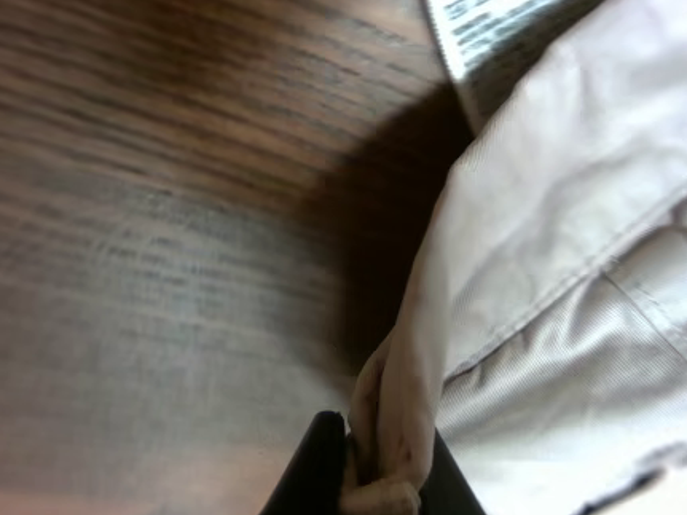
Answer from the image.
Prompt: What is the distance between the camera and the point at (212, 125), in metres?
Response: 0.090 m

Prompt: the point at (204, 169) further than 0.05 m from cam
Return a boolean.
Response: true

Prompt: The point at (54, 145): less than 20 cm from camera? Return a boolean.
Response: true

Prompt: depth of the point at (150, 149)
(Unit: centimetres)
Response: 9.1 cm

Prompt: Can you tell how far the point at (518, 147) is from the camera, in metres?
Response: 0.090 m

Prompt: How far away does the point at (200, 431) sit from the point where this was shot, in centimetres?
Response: 12.8 cm

